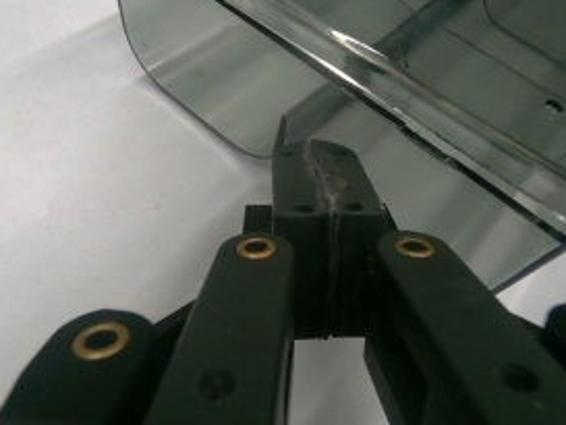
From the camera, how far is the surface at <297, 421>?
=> About 0.098 m
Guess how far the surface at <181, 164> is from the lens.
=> About 0.126 m
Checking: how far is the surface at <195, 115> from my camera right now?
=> About 0.136 m
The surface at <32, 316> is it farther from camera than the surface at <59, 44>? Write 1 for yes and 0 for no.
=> 0
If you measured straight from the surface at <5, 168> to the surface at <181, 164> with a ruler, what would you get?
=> About 0.045 m
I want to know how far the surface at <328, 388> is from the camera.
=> About 0.102 m
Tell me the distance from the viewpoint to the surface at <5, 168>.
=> About 0.118 m
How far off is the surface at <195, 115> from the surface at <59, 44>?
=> About 0.052 m
